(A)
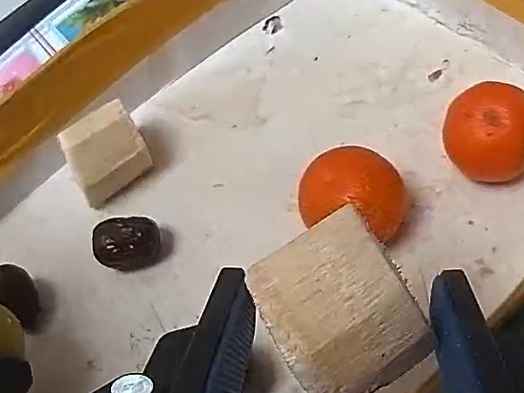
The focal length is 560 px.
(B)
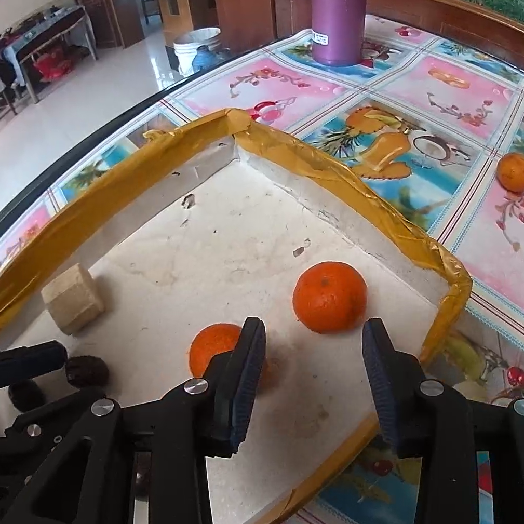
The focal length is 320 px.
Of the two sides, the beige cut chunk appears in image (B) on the left.
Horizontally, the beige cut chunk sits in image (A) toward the right.
